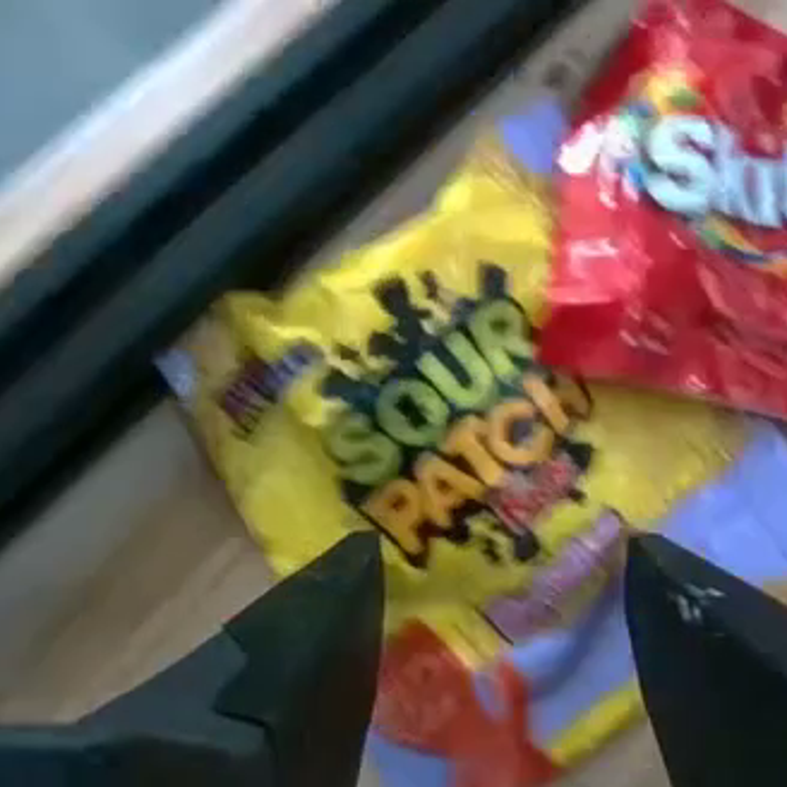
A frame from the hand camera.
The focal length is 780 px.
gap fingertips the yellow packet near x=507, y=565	0.2 in
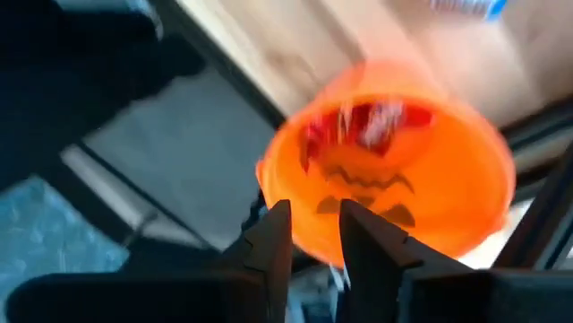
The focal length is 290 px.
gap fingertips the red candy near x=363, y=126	6.8 in
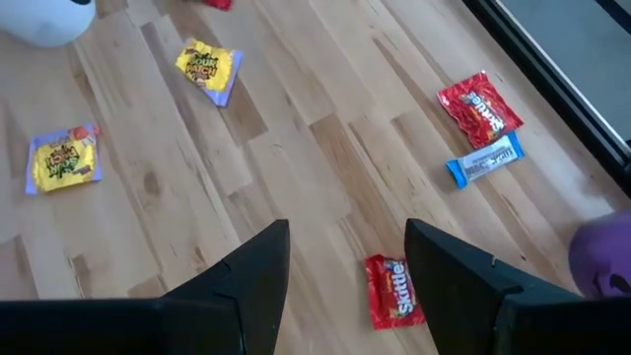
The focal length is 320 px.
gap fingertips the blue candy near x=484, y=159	12.1 in
